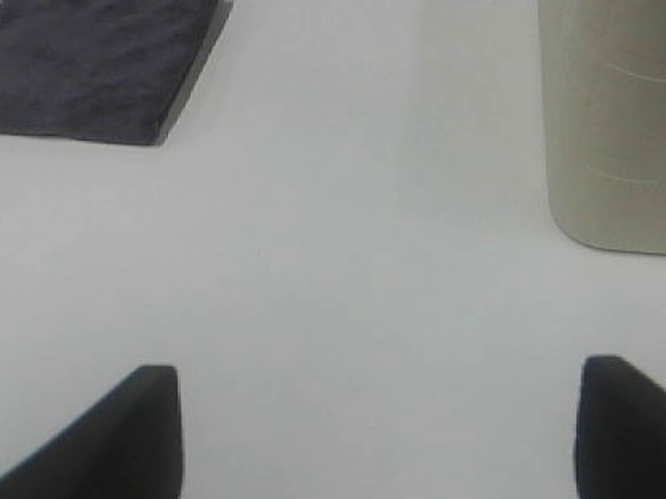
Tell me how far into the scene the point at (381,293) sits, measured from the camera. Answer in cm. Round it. 43 cm
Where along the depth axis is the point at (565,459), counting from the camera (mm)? 372 mm
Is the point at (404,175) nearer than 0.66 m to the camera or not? yes
